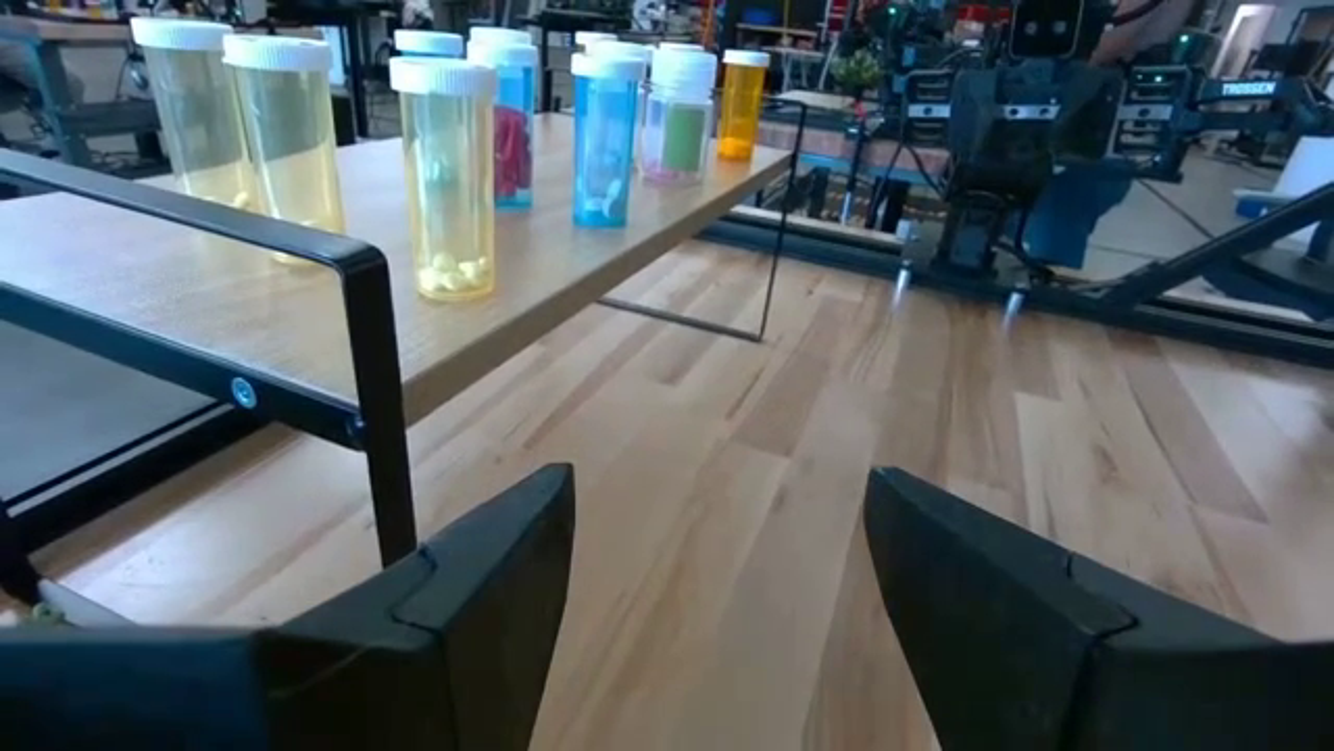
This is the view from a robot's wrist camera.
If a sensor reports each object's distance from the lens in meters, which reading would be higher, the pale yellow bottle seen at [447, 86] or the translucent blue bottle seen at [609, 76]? The translucent blue bottle.
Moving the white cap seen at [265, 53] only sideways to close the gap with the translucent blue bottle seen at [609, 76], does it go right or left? Right.
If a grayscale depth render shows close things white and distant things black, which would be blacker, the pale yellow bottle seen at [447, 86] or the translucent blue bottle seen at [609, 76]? The translucent blue bottle.
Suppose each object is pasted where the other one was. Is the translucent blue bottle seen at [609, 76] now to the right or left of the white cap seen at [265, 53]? Left.
